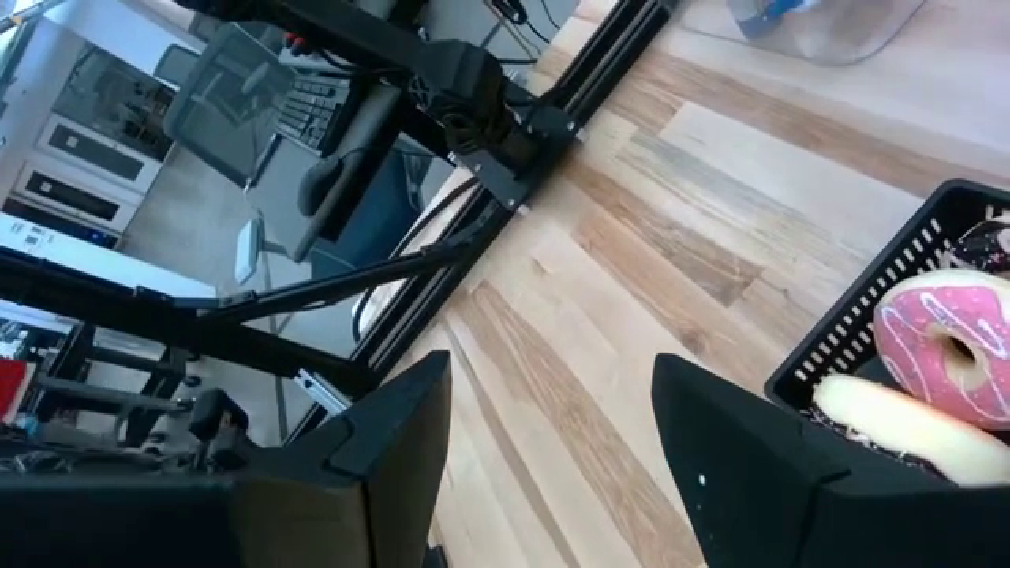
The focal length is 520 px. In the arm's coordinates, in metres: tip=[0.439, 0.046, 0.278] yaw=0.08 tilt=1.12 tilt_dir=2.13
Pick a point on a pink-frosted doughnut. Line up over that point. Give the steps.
Pink-frosted doughnut: at (942, 338)
Where the gripper would land: (881, 521)
Offset right in the picture ≈ 0.063 m
Offset up in the picture ≈ 0.075 m
Picture right, in the arm's axes = (cos(yaw), sin(yaw)) = (cos(0.08), sin(0.08)) = (0.997, 0.080)
Picture up, in the arm's axes = (-sin(yaw), cos(yaw)) = (-0.080, 0.997)
Move = offset right × picture right + offset up × picture up = 0.063 × (0.997, 0.080) + 0.075 × (-0.080, 0.997) = (0.057, 0.080) m
New position = tip + move = (0.439, 0.046) + (0.057, 0.080) = (0.496, 0.126) m
Distance to move = √(0.057² + 0.080²) = 0.098 m
Already lined up (within 0.02 m)? 0.098 ≥ 0.02, so no
